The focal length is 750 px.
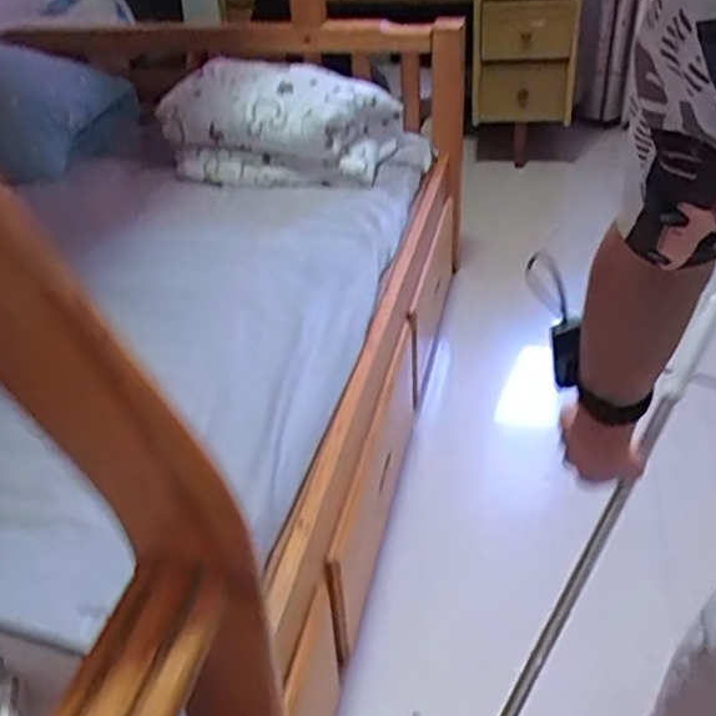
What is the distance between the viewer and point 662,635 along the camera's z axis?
903 mm

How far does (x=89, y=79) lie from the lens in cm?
179.2

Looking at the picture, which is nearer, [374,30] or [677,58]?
[677,58]

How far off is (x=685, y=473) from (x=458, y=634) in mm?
562

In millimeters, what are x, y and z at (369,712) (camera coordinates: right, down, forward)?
(17, 510, 1074)

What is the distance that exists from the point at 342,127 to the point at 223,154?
26.0cm

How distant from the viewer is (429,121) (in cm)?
198.8

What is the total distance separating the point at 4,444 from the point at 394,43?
4.375 feet

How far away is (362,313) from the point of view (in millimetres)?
1253

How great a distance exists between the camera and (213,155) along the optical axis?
1612 millimetres

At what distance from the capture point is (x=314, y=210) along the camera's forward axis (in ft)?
5.01

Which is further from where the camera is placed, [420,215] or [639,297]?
[420,215]

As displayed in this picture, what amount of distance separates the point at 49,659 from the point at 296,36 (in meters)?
1.58

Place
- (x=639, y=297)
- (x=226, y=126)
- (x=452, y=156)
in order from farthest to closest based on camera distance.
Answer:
(x=452, y=156) > (x=226, y=126) > (x=639, y=297)

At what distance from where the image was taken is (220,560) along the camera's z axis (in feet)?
1.63

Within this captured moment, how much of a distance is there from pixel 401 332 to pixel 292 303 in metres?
0.26

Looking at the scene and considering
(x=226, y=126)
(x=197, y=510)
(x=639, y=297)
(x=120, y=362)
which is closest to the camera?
(x=120, y=362)

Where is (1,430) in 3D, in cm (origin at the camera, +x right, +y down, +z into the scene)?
(-46.1, 9.4, 97.8)

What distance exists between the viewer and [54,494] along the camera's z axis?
35.46 inches

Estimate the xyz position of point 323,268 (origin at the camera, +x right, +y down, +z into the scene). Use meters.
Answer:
(-0.061, -0.158, 1.333)

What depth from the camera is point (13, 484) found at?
0.91 metres

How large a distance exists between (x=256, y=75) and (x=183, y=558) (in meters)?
1.43

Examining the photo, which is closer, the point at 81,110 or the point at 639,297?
the point at 639,297
